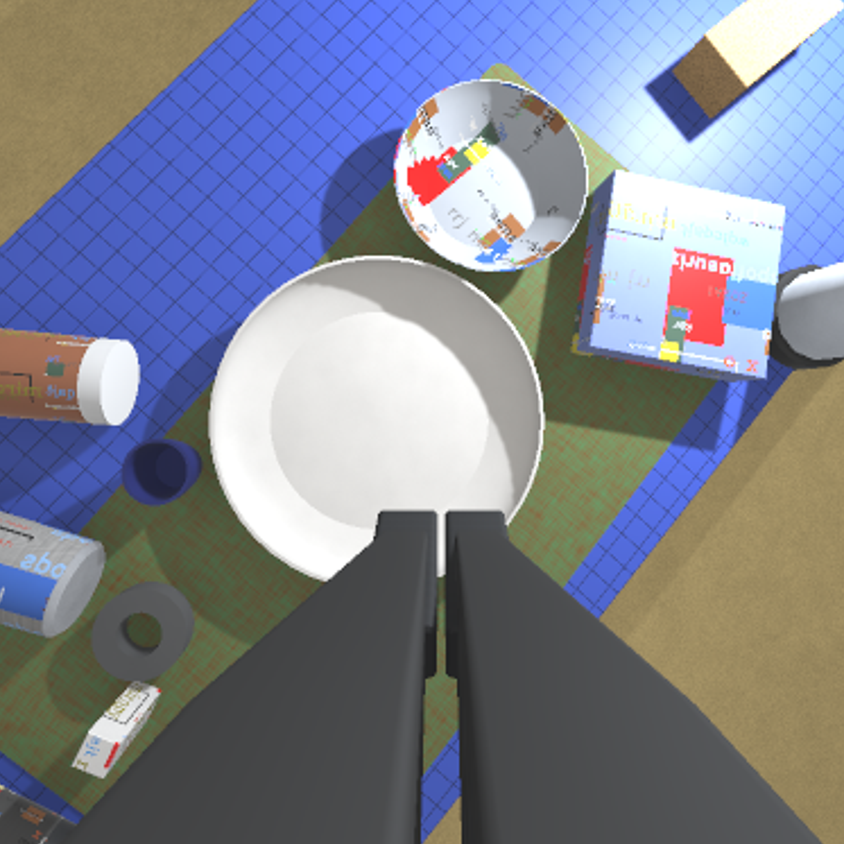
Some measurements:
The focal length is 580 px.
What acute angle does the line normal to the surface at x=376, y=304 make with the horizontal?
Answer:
74°.
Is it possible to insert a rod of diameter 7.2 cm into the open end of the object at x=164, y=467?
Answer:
Nope.
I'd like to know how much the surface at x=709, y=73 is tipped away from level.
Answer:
90°.
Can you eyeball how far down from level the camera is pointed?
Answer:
85°.
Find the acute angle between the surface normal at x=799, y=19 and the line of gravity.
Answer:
0°.
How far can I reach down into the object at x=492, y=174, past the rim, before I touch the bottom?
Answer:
3.7 cm.
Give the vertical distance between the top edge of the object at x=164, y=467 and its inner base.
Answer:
4.3 cm.
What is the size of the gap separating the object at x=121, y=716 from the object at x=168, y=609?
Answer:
0.7 cm.
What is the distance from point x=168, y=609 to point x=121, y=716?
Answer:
6.9 cm.
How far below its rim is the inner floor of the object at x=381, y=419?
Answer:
2.9 cm.
